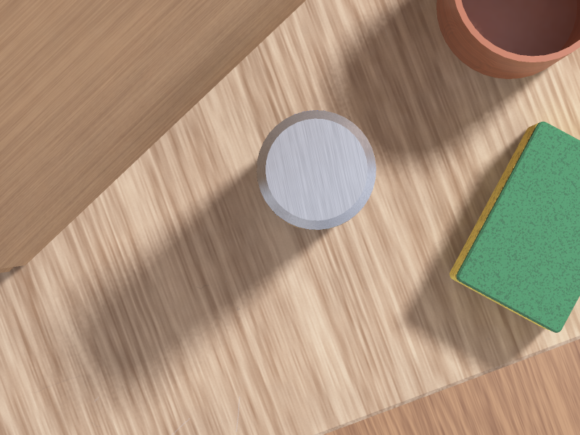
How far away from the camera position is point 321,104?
2.620 feet

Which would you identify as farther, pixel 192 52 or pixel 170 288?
pixel 170 288

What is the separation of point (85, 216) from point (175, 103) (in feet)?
0.334

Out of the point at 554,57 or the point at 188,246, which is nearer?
the point at 554,57

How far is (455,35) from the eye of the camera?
2.495 feet

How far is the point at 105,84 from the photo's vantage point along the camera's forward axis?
0.536 meters

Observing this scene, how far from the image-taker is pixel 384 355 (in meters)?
0.797

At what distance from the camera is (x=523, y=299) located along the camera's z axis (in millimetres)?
759

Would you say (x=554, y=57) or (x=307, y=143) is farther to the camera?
(x=554, y=57)

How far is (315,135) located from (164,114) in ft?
0.323

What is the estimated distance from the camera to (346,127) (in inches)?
26.18

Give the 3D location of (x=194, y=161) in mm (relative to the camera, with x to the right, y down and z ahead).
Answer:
(-50, -30, 798)

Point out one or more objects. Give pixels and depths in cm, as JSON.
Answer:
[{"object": "sponge", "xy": [530, 232], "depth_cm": 75.9}]

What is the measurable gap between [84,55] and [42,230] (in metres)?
0.282

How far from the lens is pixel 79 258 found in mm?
798

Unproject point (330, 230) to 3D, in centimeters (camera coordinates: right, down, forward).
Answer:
(2.2, 0.7, 79.8)

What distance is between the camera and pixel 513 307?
2.489 ft

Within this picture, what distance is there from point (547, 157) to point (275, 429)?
0.201 meters
